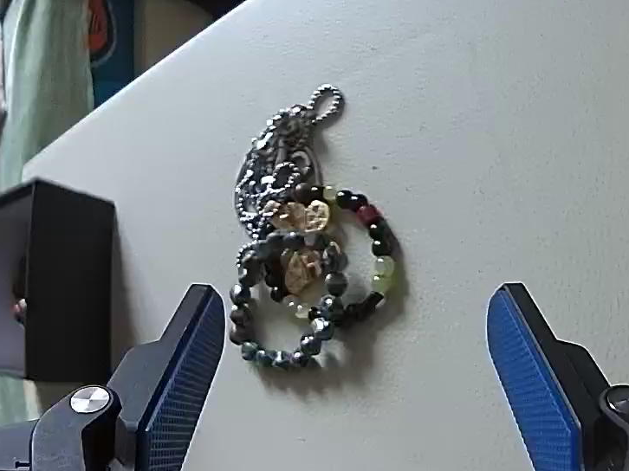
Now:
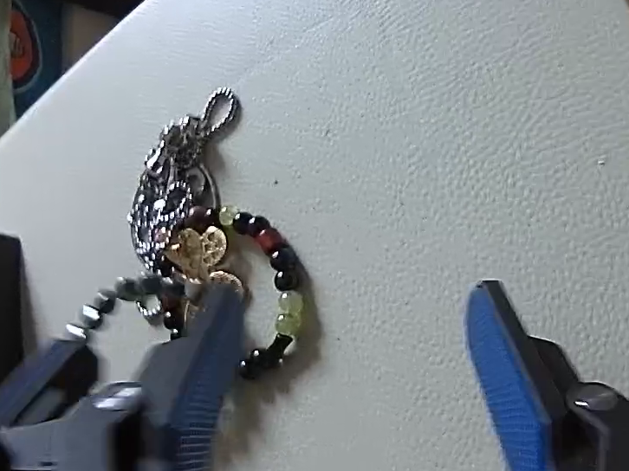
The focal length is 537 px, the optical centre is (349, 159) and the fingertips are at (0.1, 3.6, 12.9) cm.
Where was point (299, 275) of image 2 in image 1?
[392, 245]
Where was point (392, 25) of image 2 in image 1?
[480, 44]
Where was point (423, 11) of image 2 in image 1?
[505, 35]
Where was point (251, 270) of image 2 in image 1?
[348, 239]
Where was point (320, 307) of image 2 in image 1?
[408, 272]
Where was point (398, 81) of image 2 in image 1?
[484, 92]
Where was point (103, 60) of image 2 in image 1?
[205, 48]
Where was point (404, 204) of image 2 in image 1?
[483, 192]
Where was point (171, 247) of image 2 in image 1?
[279, 216]
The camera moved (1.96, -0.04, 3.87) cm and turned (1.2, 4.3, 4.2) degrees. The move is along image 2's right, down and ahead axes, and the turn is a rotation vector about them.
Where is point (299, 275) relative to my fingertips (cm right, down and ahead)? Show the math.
Match in image 1: (392, 245)
Lens distortion: small
Without the rotation = (392, 245) rotated by (-1.2, -4.3, -4.2) degrees = (358, 254)
Disparity in x = 358 - 299 = 59 px
Pixels from centre = 358 - 349 = 9 px
Depth = (focal length * move right - pixels from centre * move ahead) / disparity = (537 * 1.96 - 9 * 3.87) / 59 = (1052.52 - 34.83) / 59 = 1017.69 / 59 = 17.2 cm
Right of the camera = (x - centre x) * depth / focal length = (299 - 349) * 17.2 / 537 = -1.6 cm
Down from the camera = (y - centre y) * depth / focal length = (275 - 159) * 17.2 / 537 = 3.7 cm
Offset = (right, down, depth) - fingertips = (-1.6, 3.7, 17.2) - (0.1, 3.6, 12.9) = (-1.7, 0.1, 4.3) cm
Would closing now pinch that exact spot? no
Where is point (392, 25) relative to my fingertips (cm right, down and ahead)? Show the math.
Match in image 1: (480, 44)
Lens distortion: too large to triangulate
Depth ~ 17.7 cm
Right of the camera = (x - centre x) * depth / focal length = (392 - 349) * 17.7 / 537 = 1.4 cm
Down from the camera = (y - centre y) * depth / focal length = (25 - 159) * 17.7 / 537 = -4.4 cm
Offset = (right, down, depth) - fingertips = (1.4, -4.4, 17.7) - (0.1, 3.6, 12.9) = (1.3, -8.0, 4.8) cm
Would closing now pinch that exact spot? no
